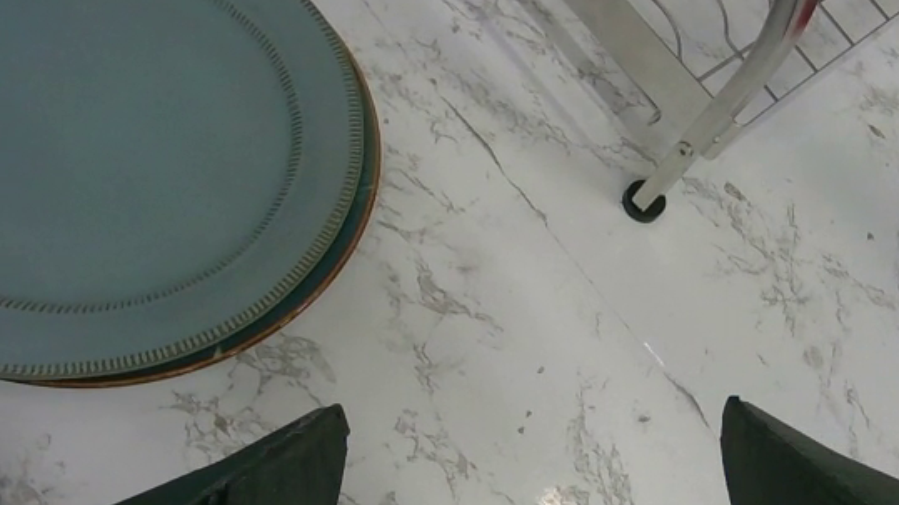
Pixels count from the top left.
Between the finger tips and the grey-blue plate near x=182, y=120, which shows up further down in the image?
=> the finger tips
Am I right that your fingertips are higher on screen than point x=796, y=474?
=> yep
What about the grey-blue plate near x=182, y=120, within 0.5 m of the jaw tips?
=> yep
